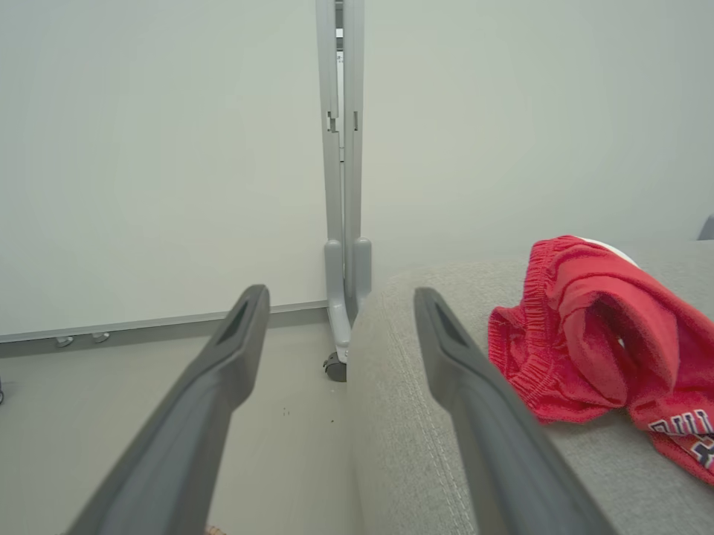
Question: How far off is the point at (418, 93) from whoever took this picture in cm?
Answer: 70.2cm

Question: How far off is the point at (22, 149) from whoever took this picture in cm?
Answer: 59.6cm

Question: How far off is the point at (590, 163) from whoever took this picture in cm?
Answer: 84.2cm

